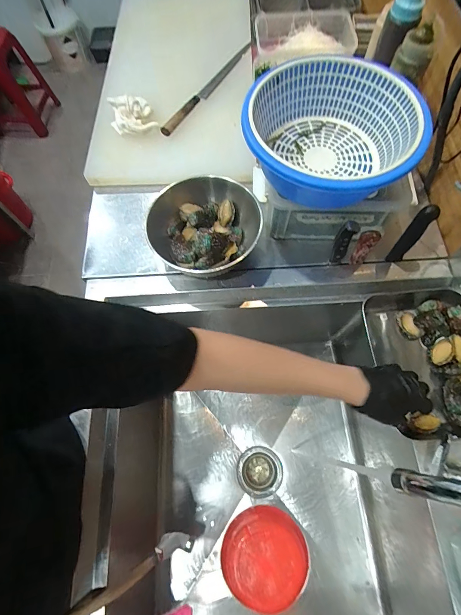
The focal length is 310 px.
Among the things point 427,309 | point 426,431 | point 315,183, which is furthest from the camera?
point 427,309

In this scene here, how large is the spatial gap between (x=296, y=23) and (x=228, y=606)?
1.501 meters

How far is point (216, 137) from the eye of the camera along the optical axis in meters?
0.797

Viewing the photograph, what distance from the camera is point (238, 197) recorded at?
0.624 meters

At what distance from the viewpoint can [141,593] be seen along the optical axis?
2.387ft

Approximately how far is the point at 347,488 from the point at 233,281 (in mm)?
583

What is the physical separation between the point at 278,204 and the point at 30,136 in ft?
7.764

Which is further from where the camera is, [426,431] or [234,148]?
[234,148]

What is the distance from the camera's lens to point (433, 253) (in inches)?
25.87

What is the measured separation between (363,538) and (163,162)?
106.3 centimetres

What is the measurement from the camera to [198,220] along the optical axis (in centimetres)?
62.1

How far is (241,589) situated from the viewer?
66.7cm

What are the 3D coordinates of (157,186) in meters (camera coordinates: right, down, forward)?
(-0.169, -0.281, 0.728)

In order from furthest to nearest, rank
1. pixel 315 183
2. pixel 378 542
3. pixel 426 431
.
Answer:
pixel 378 542 > pixel 426 431 > pixel 315 183

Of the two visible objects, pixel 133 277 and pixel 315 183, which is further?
pixel 133 277

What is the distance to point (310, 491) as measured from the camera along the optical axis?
76.6cm

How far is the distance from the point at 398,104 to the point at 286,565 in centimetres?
90.5

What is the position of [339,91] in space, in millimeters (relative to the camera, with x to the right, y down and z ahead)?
(200, -397, 577)

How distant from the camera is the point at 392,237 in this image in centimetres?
70.4

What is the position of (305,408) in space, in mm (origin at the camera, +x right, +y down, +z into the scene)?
(203, 272, 844)

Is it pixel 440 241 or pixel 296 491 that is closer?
pixel 440 241

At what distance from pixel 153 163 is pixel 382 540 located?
3.598 ft

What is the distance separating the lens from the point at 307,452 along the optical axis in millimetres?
803
